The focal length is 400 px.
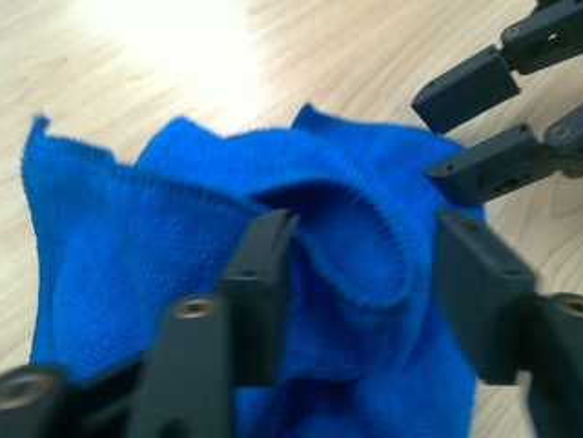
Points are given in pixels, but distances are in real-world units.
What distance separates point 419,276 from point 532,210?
0.265 feet

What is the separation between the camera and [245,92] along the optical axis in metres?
0.225

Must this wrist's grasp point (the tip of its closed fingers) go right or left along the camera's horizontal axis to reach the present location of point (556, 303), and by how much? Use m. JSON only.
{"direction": "right", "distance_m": 0.025}

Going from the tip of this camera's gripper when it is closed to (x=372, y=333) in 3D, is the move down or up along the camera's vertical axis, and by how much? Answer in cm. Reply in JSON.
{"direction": "down", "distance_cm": 2.8}

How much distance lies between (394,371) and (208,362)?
0.094 metres

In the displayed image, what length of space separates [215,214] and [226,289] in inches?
1.20

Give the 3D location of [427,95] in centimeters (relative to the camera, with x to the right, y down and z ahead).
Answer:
(5.9, -5.4, 16.8)

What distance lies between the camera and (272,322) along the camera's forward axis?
0.235ft

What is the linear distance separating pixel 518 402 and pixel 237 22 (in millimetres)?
259

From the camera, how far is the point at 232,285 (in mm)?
71

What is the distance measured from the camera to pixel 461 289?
0.078m

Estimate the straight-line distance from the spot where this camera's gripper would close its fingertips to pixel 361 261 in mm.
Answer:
19

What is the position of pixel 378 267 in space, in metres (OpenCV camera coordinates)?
(0.028, 0.016, 0.127)

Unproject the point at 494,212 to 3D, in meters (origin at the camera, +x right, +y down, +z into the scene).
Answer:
(0.090, -0.003, 0.168)

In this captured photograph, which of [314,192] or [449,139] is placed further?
[449,139]

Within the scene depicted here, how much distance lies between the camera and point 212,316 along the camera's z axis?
0.211 ft

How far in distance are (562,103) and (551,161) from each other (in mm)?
106

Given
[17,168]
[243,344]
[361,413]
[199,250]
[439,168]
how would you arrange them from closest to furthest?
1. [243,344]
2. [199,250]
3. [361,413]
4. [439,168]
5. [17,168]

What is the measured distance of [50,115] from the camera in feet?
0.753

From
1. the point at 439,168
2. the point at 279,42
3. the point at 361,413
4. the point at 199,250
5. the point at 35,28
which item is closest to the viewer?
the point at 199,250

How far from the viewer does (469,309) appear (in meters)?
0.075

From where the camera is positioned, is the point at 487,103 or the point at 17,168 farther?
the point at 17,168

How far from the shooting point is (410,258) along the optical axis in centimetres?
12.6

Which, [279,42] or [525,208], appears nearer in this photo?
[525,208]

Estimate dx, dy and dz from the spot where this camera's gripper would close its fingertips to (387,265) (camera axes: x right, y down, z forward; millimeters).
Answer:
(12, 8, 14)

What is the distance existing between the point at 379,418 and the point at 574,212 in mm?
125

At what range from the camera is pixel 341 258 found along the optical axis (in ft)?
0.430
